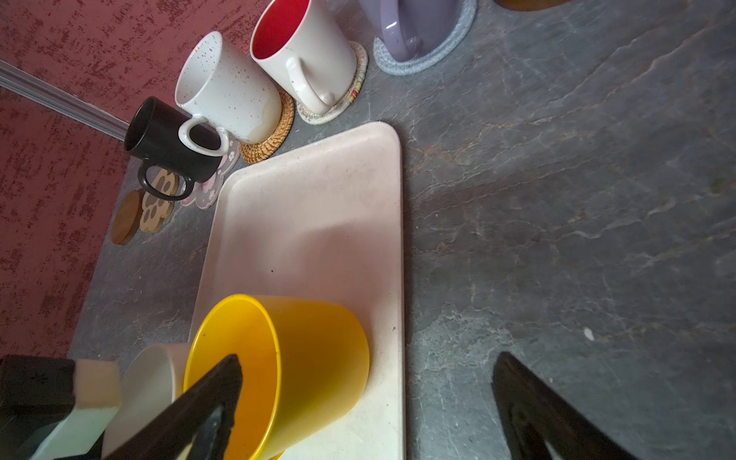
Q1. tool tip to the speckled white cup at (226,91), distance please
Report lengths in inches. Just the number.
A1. 11.9

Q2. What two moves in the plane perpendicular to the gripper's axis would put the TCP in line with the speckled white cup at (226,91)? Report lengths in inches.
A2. 5.7 to the left; 3.2 up

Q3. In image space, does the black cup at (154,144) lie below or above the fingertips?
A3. above

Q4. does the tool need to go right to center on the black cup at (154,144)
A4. nope

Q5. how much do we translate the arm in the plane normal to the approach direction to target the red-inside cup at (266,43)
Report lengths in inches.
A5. 3.9 to the left; 4.9 up

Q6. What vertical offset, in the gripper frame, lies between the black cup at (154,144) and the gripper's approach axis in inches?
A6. 0.8 up

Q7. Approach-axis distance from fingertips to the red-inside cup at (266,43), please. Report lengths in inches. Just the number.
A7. 10.5

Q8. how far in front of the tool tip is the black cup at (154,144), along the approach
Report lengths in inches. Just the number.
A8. 11.4

